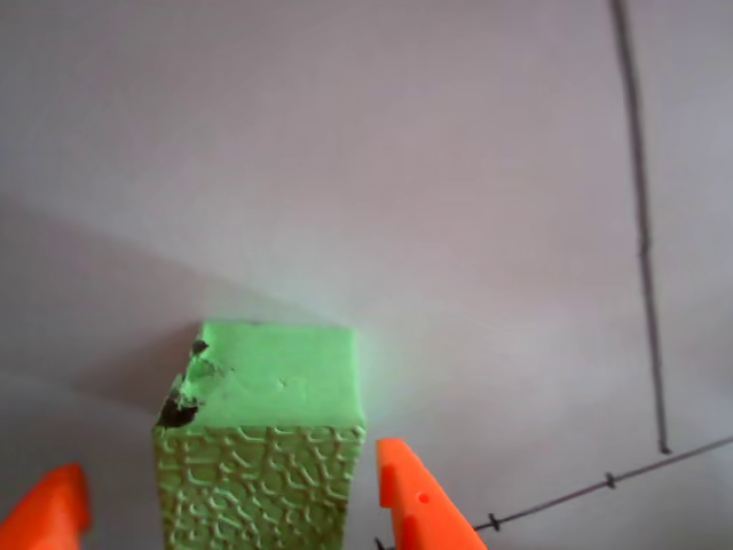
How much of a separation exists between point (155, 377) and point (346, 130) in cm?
8.8

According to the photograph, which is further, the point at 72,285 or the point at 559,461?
the point at 559,461

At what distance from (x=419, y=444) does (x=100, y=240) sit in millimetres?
115

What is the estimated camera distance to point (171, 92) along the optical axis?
0.089 meters

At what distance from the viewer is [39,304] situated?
10.3 cm

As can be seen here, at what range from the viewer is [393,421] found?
133mm

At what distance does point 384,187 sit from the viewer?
0.102 metres

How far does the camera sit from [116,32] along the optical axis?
8.3 centimetres

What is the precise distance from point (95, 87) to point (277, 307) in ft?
0.215

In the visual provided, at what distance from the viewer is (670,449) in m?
0.155

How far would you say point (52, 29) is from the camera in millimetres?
81

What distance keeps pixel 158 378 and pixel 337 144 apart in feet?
0.273

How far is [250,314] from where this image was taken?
112 millimetres

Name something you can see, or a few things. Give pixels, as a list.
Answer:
- block [270,431]

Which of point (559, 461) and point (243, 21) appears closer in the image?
point (243, 21)

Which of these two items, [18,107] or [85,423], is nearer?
[18,107]

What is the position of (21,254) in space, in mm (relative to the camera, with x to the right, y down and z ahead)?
(-85, -6, 98)

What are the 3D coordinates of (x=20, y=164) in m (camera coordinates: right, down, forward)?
(-0.079, -0.027, 0.091)
